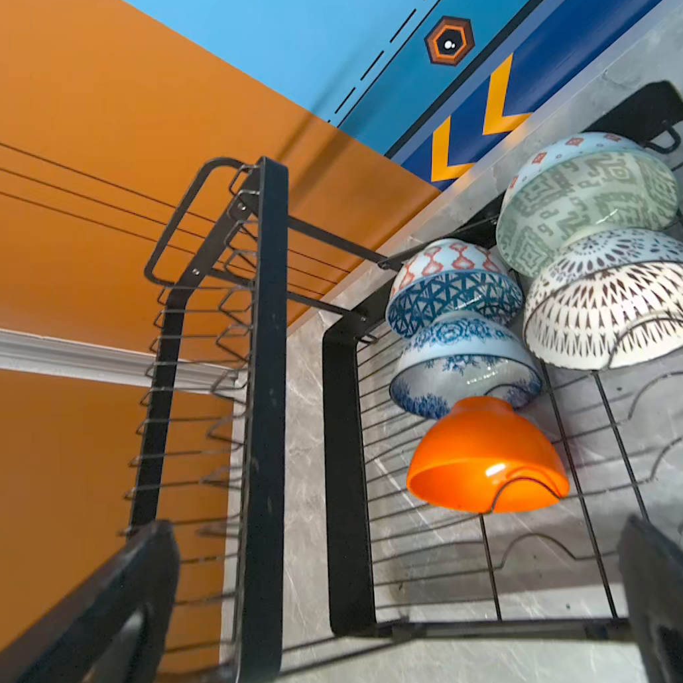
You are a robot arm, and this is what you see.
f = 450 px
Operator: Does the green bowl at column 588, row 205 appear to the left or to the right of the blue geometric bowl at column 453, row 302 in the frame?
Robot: Right.
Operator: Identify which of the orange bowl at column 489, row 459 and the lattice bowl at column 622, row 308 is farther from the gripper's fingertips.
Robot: The lattice bowl.
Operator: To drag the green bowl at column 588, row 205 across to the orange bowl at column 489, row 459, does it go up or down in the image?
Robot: Down.
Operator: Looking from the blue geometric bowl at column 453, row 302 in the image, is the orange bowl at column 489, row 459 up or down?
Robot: Down.
